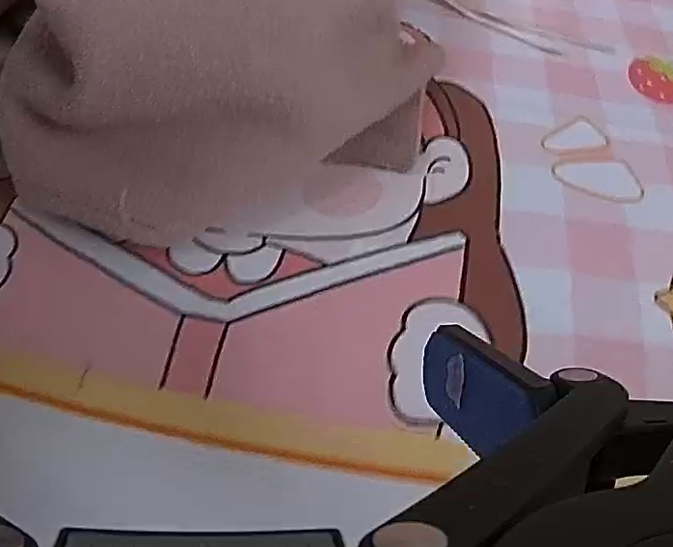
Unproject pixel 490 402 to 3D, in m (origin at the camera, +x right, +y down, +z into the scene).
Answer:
(0.026, 0.021, 0.115)

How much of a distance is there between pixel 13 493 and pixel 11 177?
130 millimetres

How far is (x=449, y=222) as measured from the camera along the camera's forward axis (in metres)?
0.256

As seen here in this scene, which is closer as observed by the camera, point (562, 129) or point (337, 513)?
point (337, 513)

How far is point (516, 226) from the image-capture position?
0.844 ft

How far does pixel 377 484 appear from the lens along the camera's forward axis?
192mm

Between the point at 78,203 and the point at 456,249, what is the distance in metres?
0.128

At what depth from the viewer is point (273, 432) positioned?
0.655 ft

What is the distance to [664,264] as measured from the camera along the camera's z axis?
249 mm

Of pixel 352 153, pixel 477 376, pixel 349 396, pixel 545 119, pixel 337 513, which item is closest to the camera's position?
pixel 477 376

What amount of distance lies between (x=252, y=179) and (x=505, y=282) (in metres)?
0.092

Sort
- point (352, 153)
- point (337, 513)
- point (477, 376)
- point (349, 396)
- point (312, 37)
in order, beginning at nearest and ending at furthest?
point (477, 376), point (337, 513), point (349, 396), point (312, 37), point (352, 153)

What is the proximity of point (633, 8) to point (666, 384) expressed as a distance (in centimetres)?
24.4

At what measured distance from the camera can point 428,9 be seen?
348 millimetres

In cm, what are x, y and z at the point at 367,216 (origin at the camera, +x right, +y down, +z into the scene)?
(1.1, -2.0, 25.5)

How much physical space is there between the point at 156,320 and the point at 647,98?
24.4cm

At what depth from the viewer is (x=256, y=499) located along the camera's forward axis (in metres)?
0.187

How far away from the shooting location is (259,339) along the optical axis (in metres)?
0.219

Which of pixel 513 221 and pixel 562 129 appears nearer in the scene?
pixel 513 221

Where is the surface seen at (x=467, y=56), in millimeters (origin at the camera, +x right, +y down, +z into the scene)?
(64, -99, 324)

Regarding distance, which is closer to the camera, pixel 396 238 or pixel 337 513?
pixel 337 513

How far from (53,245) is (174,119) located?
0.215 feet

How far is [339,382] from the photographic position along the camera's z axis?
0.212 metres
